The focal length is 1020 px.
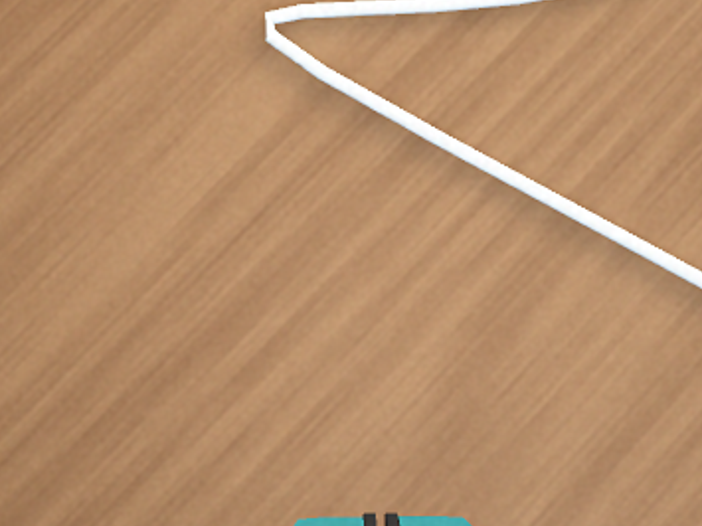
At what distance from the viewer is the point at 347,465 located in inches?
9.09

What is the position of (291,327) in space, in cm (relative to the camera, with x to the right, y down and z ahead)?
(-1.3, 1.4, 23.2)

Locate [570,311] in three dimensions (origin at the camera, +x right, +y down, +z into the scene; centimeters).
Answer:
(5.0, 1.1, 23.5)

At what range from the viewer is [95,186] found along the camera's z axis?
0.764ft

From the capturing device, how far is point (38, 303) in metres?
0.231

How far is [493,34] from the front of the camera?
0.238 meters

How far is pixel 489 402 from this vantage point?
23.3 cm

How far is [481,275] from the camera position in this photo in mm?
234

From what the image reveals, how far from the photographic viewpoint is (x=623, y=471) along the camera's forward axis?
0.764ft

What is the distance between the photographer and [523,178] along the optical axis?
0.764 feet

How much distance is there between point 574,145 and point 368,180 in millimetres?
49

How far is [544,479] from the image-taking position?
23.2cm

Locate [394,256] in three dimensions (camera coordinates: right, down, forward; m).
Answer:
(0.010, -0.002, 0.234)
